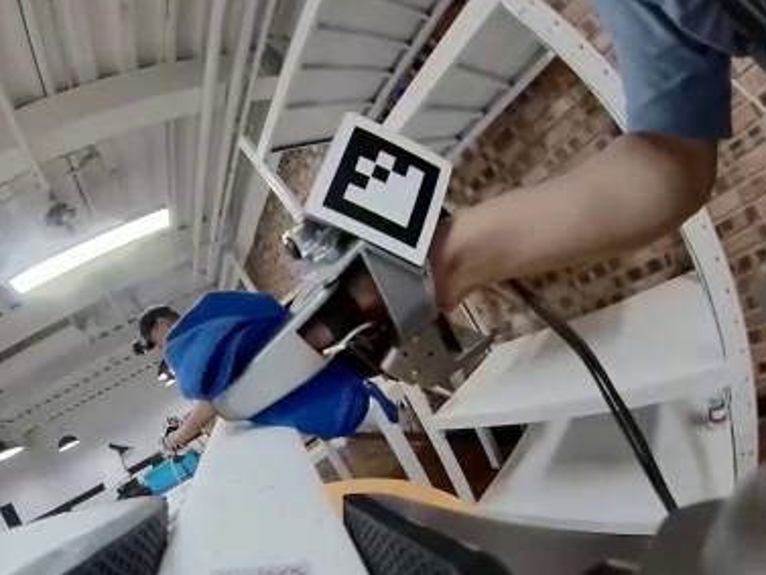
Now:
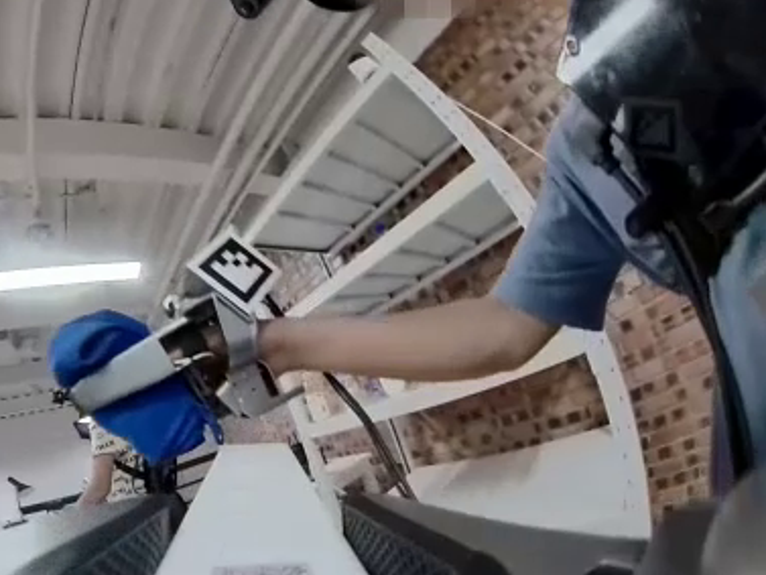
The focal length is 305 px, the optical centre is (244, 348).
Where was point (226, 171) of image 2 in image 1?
[220, 88]
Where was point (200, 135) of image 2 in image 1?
[181, 61]
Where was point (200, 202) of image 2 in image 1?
[205, 128]
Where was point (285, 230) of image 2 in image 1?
[300, 124]
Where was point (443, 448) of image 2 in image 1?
[522, 319]
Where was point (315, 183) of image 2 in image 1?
[316, 63]
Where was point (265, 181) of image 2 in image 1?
[264, 84]
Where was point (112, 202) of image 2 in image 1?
[119, 158]
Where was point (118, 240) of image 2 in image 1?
[139, 194]
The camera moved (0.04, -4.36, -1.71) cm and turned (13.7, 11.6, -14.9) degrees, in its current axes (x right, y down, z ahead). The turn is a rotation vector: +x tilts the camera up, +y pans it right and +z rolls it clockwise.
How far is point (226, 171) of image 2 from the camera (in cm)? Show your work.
Same point in image 1: (220, 88)
Lens distortion: too large to triangulate
Depth ≈ 181.2 cm
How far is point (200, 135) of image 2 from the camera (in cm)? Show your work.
Same point in image 1: (181, 61)
Lens distortion: too large to triangulate
Depth ≈ 173.5 cm
